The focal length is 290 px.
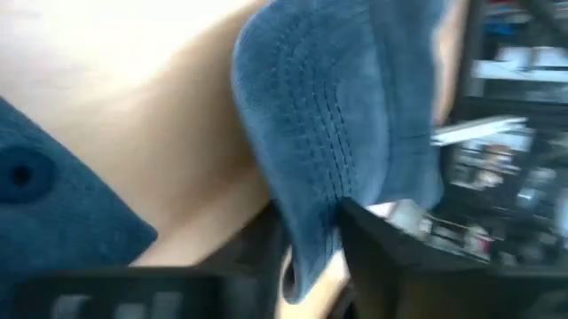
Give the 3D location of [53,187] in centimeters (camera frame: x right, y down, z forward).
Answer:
(-5.7, 0.6, 6.9)

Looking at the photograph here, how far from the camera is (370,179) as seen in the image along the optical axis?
13.5cm

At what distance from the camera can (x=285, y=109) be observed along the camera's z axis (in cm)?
10.4

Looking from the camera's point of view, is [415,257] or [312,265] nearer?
[415,257]

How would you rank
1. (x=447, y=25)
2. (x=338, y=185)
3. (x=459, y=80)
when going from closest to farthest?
(x=338, y=185)
(x=447, y=25)
(x=459, y=80)

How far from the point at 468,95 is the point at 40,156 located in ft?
1.996

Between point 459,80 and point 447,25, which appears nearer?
point 447,25

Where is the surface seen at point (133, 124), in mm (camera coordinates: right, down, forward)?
(-48, -12, 90)

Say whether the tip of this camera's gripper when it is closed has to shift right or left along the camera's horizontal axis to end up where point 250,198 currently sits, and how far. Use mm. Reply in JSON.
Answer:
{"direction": "left", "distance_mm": 28}

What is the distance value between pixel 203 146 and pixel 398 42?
10.5cm

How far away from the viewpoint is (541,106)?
450 mm

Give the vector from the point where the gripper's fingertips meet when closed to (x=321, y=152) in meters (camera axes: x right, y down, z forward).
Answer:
(0.004, -0.023, 0.003)

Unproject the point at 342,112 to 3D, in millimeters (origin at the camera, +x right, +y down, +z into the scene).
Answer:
(23, -21, 120)

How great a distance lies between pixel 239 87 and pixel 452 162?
596mm

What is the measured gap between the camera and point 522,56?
9.805ft

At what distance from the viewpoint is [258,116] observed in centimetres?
9.7

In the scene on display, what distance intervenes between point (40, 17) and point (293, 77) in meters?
0.072

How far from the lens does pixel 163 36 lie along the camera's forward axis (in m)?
0.091

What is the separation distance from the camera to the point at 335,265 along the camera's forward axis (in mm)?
261

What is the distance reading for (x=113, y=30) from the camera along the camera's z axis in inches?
3.13

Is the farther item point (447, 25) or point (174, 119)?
point (447, 25)

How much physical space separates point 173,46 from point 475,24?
1.714 ft

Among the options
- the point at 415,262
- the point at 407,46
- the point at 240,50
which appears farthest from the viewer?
the point at 407,46

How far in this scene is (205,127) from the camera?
0.112m

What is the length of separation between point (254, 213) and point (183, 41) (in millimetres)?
88

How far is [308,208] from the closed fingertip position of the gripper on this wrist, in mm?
4

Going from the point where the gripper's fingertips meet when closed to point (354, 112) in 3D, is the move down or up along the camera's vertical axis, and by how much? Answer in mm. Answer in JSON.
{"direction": "up", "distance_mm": 41}
